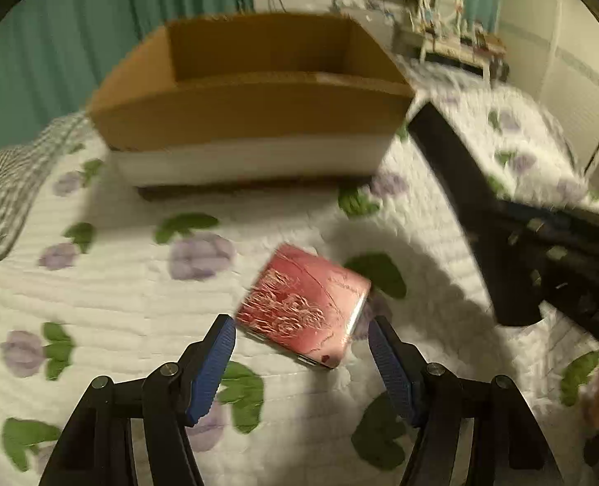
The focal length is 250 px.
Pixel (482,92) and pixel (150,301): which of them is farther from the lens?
pixel (482,92)
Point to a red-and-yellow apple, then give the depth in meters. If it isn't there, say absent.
absent
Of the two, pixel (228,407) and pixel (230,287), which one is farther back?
pixel (230,287)
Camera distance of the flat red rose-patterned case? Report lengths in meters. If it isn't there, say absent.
about 0.145 m
